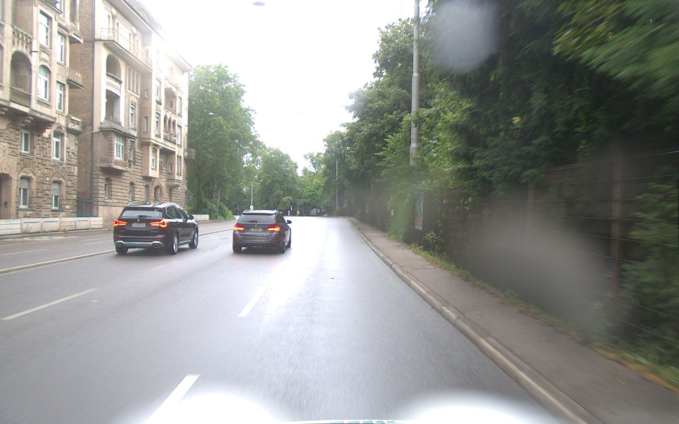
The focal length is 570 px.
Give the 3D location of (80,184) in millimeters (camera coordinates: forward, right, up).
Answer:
(47335, -21979, 1878)

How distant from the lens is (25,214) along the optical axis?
36187 millimetres

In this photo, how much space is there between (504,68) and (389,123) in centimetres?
3026

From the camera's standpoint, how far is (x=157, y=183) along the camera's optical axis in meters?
61.6

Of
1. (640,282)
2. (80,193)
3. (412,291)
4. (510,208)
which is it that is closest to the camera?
(640,282)

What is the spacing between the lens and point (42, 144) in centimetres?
3815

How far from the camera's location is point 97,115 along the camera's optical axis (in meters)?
47.5

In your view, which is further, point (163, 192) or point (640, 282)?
point (163, 192)

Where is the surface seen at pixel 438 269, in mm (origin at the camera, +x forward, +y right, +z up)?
(13169, 2149, -1329)

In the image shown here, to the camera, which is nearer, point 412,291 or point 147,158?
point 412,291

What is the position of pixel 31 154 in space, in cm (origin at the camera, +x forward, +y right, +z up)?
(3731, -2047, 337)

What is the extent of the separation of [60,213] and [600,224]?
40.7 meters

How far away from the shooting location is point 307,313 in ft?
28.4

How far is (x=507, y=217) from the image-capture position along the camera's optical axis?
9892 mm

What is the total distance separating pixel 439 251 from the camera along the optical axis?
16.1 meters

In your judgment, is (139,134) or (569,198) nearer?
(569,198)

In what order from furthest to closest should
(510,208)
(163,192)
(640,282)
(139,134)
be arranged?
1. (163,192)
2. (139,134)
3. (510,208)
4. (640,282)

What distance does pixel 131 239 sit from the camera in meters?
17.2

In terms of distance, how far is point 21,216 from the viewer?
35660 mm

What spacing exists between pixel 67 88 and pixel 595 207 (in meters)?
42.5

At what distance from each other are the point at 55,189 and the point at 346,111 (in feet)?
70.5

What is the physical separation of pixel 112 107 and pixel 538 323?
5215 cm

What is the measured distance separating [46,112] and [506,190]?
1399 inches
